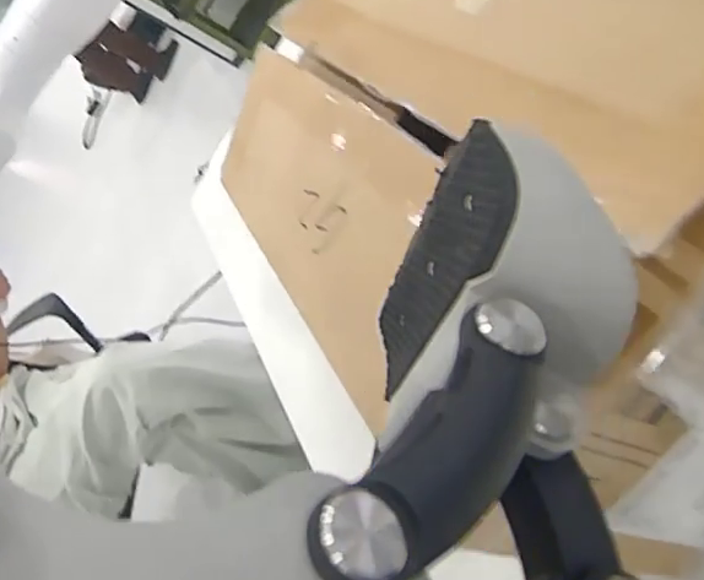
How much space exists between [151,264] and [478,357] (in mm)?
2405

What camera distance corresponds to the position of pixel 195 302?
78.48 inches

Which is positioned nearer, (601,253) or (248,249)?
(601,253)

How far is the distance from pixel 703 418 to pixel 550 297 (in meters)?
0.21

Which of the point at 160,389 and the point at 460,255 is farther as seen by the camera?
the point at 160,389

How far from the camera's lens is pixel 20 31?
0.51 m

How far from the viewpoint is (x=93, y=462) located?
0.90 meters

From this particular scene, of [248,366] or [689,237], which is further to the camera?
[248,366]

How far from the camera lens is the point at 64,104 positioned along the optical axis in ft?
13.80

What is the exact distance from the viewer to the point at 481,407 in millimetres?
77

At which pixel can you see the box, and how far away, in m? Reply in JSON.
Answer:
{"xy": [579, 33], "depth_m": 0.248}

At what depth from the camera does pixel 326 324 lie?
0.33 metres

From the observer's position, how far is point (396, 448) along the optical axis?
0.07 meters

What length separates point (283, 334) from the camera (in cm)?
61.6

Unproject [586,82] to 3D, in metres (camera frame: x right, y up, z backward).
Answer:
(0.086, 0.076, -0.238)

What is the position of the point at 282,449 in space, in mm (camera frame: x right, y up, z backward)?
(-119, -250, -1000)

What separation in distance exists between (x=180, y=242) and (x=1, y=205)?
3.31 metres

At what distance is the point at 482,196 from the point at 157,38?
3443 mm
